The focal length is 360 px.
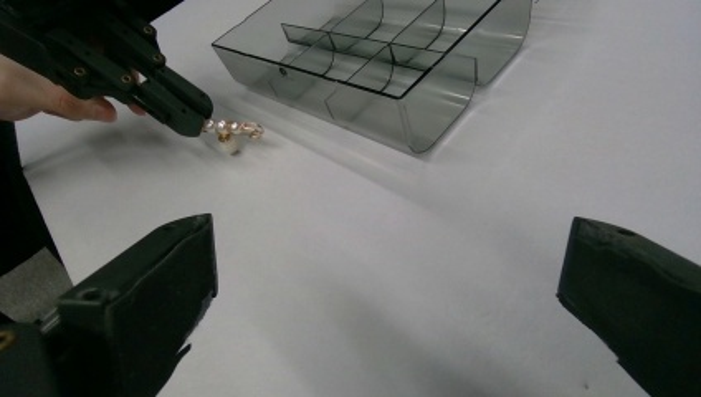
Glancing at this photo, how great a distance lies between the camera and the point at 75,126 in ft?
1.180

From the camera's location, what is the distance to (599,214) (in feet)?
0.482

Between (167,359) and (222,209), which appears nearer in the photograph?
(167,359)

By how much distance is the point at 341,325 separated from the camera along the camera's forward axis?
15.3 cm

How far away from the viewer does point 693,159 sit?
0.149 meters

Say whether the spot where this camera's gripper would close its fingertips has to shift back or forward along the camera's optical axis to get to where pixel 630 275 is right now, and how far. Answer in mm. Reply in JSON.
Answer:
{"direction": "back", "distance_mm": 42}

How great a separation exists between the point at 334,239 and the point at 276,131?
0.348ft

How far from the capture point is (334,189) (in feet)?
0.658

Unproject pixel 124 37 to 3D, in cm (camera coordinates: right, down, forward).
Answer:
(-14.1, -10.2, 22.4)

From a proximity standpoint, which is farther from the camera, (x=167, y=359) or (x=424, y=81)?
(x=424, y=81)

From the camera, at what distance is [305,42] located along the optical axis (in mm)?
302

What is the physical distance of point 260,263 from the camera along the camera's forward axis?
0.608 ft

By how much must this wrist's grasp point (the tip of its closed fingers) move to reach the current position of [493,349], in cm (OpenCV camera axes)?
(4.3, 4.6, 1.7)

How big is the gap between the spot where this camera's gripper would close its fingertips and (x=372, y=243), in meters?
0.061

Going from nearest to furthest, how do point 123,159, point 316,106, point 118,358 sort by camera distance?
point 118,358
point 316,106
point 123,159

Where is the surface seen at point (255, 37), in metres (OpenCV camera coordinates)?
(-0.075, -0.130, 0.285)

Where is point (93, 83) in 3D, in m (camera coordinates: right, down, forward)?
(-0.149, -0.068, 0.208)

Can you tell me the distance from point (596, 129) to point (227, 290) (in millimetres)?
198

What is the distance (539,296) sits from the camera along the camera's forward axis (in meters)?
0.135

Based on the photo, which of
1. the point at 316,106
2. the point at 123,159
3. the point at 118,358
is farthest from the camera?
the point at 123,159

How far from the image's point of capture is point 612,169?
0.515 feet

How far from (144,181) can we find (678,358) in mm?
291

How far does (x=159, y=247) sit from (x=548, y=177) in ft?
0.526

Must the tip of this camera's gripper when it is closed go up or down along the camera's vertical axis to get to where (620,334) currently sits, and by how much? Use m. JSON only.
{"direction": "down", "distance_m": 0.020}

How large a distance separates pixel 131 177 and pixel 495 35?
266 mm

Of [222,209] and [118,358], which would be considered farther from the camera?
[222,209]

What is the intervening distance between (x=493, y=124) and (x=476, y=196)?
4.8 centimetres
